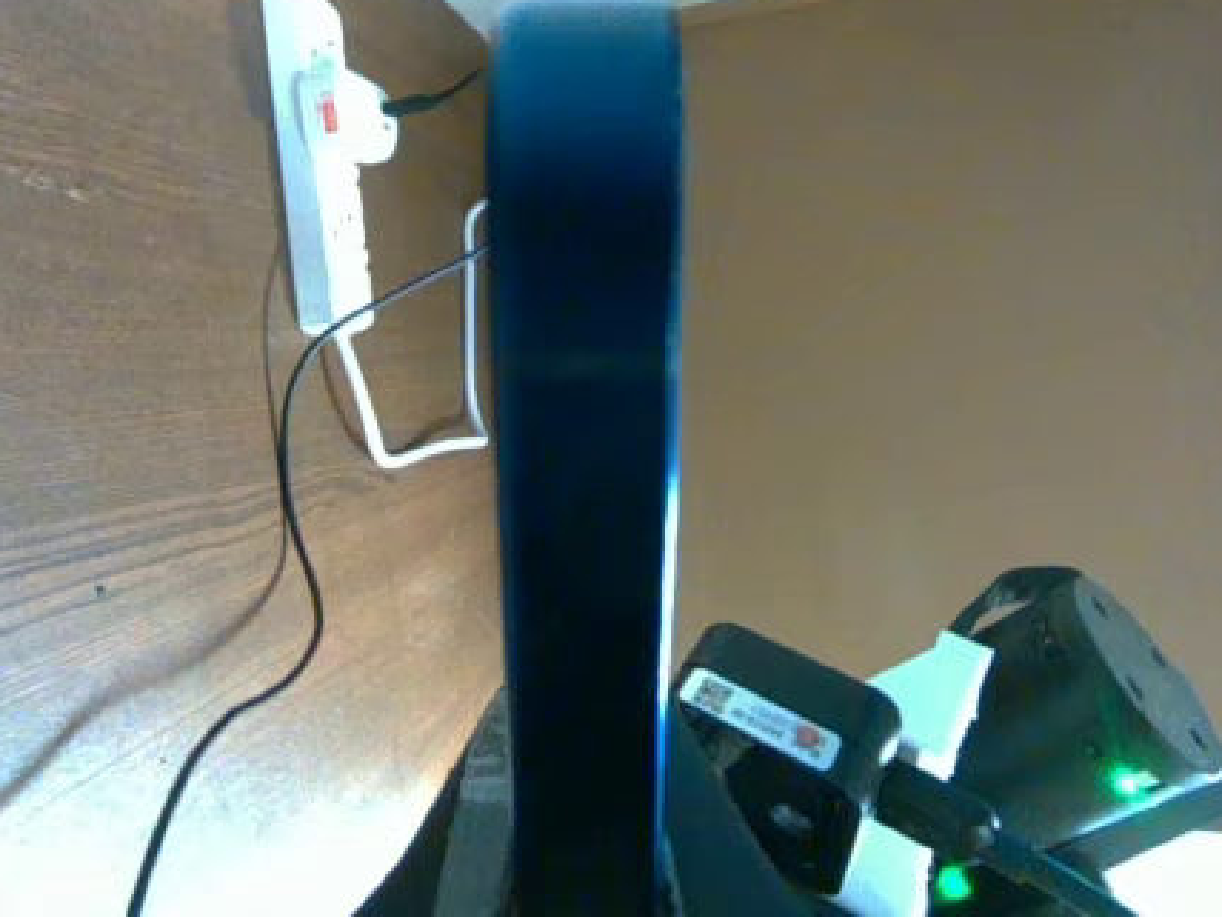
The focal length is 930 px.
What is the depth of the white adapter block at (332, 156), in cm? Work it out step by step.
True size ≈ 5.8 cm
Edges: (281, 162), (381, 151)
Apparent size = √((381 − 281)² + (162 − 151)²) = 101 px
Depth = focal length × true size / apparent size = 930 × 5.8 / 101 = 53.4 cm
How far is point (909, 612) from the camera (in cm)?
93.7
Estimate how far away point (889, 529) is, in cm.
93.7
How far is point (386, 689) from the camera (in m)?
0.626
